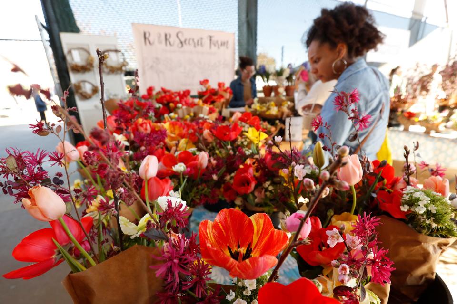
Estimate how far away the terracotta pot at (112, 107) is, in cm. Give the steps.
Edges: (111, 98), (111, 114)
Physical size ≈ 10.2 cm
Apparent size = 114 - 98 = 16 px
Focal length ≈ 230 px
Depth = focal length × physical size / apparent size = 230 × 10.2 / 16 = 146.6 cm
